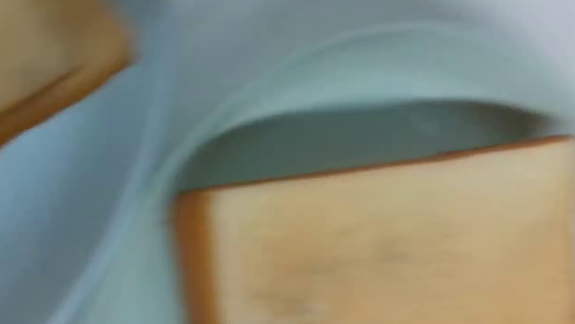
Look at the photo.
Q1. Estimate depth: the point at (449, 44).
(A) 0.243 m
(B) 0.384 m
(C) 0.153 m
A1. A

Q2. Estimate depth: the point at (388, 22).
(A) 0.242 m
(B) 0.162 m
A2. A

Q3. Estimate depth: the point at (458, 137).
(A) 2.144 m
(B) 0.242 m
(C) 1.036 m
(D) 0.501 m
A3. B

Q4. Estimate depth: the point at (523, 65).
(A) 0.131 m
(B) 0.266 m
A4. B

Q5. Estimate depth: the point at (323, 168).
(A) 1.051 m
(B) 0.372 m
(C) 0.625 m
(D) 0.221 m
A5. D

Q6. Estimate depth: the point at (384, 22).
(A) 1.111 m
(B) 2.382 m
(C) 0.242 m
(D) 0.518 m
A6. C

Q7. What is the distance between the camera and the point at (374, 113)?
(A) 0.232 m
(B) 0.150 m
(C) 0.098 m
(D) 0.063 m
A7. A

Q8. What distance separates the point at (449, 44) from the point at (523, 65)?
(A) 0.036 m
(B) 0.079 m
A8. A

